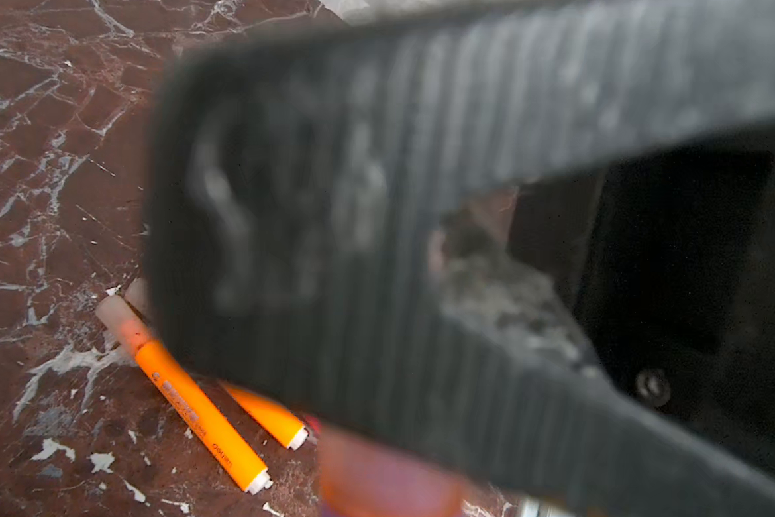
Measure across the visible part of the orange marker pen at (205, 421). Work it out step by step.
Real size ≈ 13.5 cm
Edges: (102, 301), (263, 488)
Size in the image = √((263 - 102)² + (488 - 301)²) = 247 px
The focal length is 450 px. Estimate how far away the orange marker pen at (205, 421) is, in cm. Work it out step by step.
Distance from the camera = focal length · real size / size in the image = 450 · 13.5 / 247 = 24.6 cm
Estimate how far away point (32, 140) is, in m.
0.307
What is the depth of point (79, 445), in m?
0.225
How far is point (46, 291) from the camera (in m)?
0.257
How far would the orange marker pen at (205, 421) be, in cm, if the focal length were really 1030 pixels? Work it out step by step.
Distance from the camera = focal length · real size / size in the image = 1030 · 13.5 / 247 = 56.3 cm
